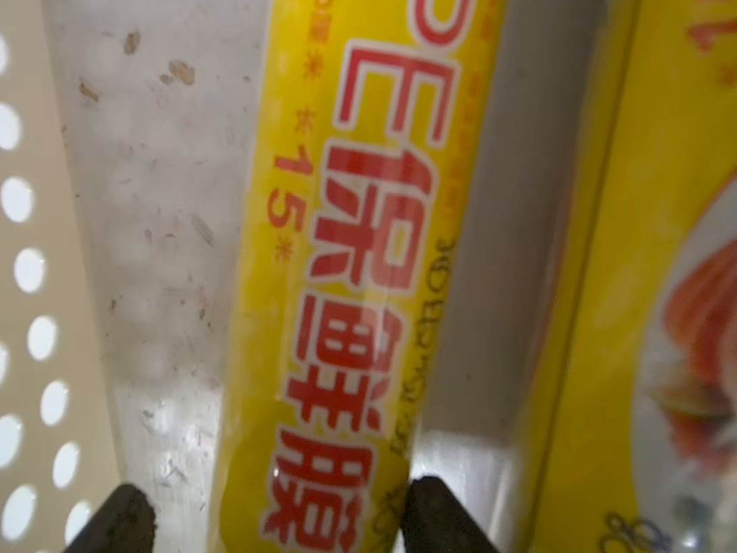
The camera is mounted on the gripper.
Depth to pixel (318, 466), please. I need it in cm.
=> 7.7 centimeters
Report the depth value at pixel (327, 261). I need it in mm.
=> 71 millimeters
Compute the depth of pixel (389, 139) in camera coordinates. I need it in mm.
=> 69 millimeters
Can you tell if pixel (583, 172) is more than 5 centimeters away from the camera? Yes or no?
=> yes
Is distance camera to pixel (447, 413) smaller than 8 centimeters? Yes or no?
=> no
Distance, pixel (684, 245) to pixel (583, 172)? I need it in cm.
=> 1.9 centimeters
